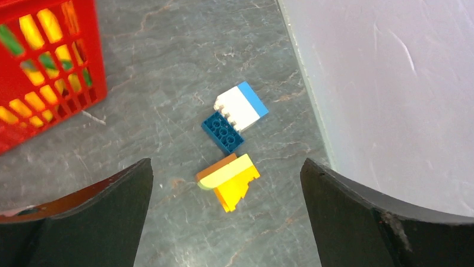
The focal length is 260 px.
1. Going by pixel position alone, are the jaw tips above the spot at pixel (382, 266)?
yes
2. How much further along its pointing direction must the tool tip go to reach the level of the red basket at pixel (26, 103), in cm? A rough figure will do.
11
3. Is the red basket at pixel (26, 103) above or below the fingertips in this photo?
above
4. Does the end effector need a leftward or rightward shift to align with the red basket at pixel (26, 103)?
left
